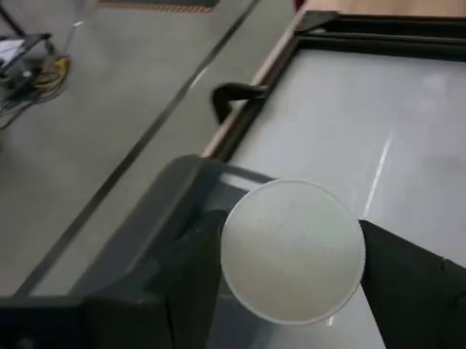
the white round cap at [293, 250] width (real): 4 centimetres.
